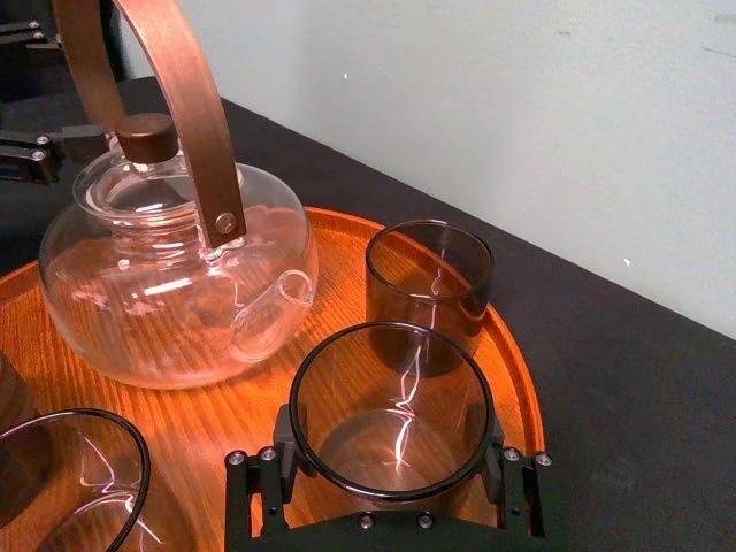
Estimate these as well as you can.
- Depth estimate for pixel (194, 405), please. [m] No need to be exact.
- The camera is 0.24 m from pixel (194, 405).
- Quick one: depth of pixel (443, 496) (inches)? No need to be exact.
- The depth is 6 in.
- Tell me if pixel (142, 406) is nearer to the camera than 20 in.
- yes
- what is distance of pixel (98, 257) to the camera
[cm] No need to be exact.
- Around 21 cm.
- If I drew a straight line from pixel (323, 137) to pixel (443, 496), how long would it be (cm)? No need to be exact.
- 44 cm or so.
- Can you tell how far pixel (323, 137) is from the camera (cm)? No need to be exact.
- 51 cm.
